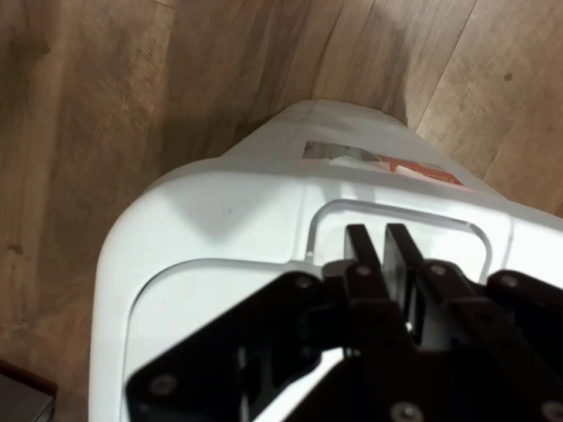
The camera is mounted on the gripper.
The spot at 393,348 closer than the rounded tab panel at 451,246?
Yes.
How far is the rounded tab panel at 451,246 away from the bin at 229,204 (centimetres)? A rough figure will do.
11 cm.
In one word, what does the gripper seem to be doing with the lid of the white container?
Opening
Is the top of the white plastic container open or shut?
The top of the container appears to be shut.
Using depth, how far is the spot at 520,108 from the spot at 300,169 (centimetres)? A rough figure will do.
66 cm.
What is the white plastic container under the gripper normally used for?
It looks like a bin, which is normally used for holding trash.
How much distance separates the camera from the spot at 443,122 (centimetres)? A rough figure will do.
74 cm.
